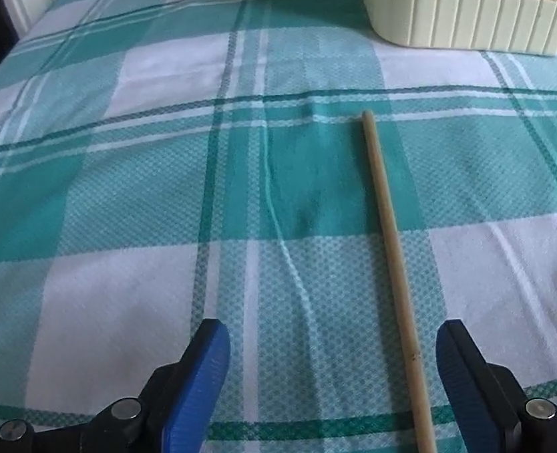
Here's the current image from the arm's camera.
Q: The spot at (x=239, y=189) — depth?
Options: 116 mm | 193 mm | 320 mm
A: 193 mm
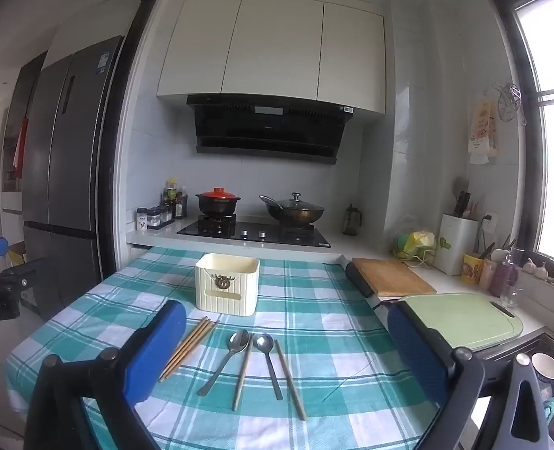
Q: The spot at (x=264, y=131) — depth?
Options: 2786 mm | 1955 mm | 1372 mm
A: 1372 mm
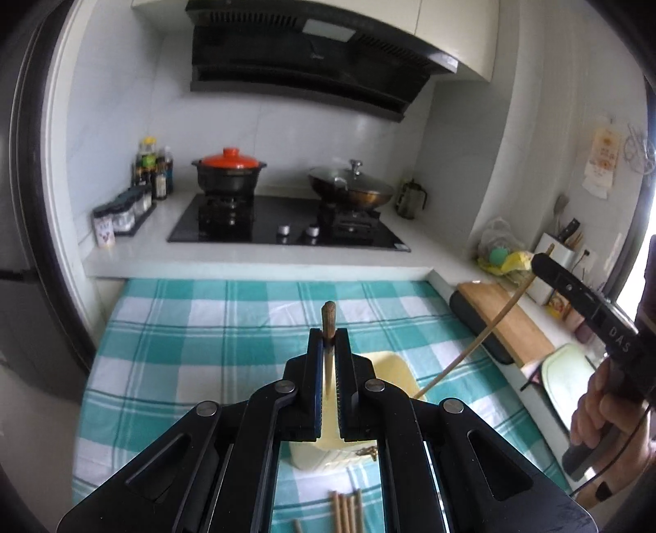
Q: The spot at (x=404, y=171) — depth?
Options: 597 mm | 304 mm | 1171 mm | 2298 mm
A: 1171 mm
